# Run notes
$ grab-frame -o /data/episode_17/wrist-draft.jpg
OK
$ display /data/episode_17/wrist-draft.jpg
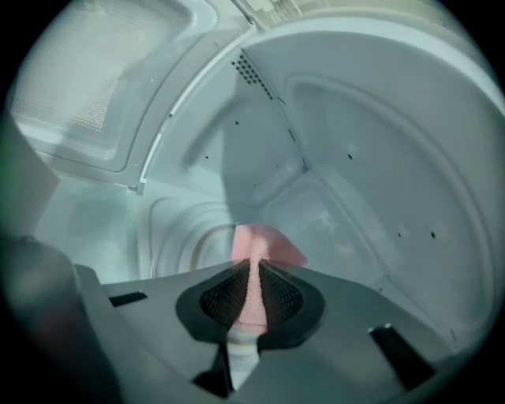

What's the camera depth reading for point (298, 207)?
About 27.6cm.
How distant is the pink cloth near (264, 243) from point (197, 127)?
About 14.4cm.
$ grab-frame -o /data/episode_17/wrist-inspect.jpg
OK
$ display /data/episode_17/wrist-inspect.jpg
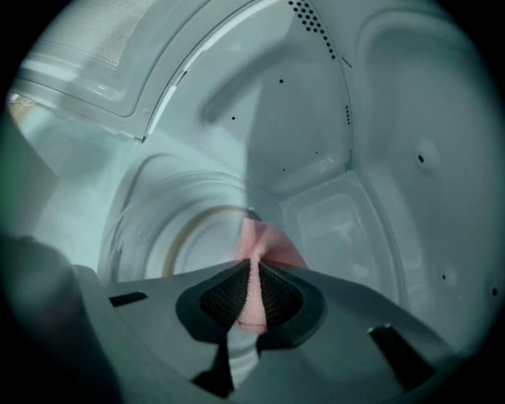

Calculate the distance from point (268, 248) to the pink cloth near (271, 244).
About 0.5cm.
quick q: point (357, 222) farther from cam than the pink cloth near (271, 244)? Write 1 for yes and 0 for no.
1
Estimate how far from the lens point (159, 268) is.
About 6.8cm.
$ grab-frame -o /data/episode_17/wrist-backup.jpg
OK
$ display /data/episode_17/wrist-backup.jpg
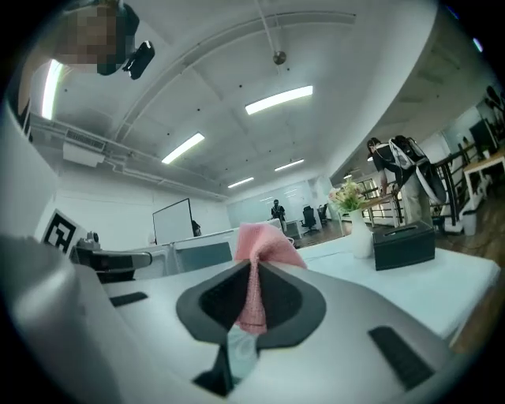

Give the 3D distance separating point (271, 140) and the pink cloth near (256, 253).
About 480.2cm.
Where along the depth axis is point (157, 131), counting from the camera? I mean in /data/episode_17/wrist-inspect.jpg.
About 9.5cm.
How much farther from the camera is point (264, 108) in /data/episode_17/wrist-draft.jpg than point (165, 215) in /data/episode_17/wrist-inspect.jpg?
3.6cm.
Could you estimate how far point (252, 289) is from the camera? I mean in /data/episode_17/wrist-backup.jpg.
About 9.8cm.
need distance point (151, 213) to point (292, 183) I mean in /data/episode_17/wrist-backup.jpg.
About 572.7cm.
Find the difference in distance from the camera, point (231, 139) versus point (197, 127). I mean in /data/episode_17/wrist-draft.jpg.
About 3.9cm.
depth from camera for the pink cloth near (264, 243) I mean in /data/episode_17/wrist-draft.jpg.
About 11.8cm.
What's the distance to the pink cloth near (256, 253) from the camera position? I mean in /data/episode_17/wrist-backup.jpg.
About 11.1cm.
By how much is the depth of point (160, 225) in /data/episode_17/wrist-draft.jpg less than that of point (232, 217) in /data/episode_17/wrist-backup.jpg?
598.6cm.
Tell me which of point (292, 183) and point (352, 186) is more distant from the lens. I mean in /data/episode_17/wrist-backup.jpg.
Point (292, 183).
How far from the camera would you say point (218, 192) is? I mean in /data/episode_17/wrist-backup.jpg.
About 591.5cm.
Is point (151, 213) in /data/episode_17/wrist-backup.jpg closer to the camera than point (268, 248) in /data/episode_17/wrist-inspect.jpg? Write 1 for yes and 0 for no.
0
